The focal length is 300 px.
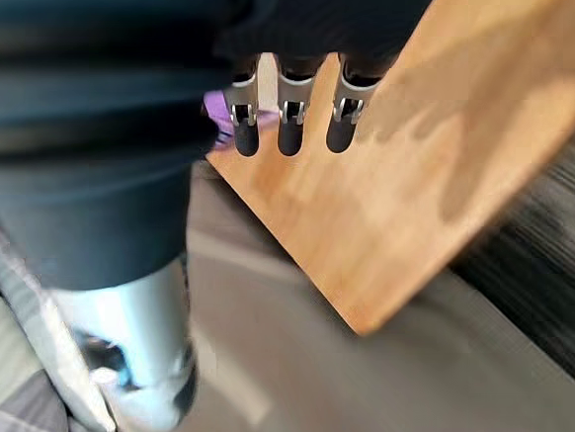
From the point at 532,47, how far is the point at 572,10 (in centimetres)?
2.2

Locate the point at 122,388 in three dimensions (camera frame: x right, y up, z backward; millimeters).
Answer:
(-43, -45, -74)

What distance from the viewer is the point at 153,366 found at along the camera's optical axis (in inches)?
2.86

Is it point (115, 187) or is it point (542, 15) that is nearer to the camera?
point (115, 187)

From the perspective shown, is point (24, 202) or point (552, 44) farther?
point (552, 44)

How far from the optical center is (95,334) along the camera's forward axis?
6.5 cm

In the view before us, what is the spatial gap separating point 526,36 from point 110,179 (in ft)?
0.72

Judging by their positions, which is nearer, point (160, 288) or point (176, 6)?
point (176, 6)

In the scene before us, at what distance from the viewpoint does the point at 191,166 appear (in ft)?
0.21

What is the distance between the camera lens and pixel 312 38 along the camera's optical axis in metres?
0.07

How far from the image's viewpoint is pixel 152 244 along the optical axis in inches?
2.42

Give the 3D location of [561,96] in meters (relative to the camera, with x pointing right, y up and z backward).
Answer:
(0.144, 0.063, -0.164)

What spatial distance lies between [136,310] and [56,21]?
54 millimetres

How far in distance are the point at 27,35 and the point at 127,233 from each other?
0.03 metres

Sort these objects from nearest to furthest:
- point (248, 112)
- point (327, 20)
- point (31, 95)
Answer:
1. point (31, 95)
2. point (327, 20)
3. point (248, 112)

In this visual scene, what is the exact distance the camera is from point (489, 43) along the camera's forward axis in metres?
0.18

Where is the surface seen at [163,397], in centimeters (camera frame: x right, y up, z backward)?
(-3.6, -5.3, -8.3)

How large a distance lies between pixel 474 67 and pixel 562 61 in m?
0.04

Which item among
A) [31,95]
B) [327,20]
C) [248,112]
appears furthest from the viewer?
[248,112]

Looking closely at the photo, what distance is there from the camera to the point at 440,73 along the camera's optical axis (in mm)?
201

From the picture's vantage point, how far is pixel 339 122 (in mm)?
149

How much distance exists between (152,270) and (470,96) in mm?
210

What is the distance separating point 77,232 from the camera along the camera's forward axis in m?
0.05
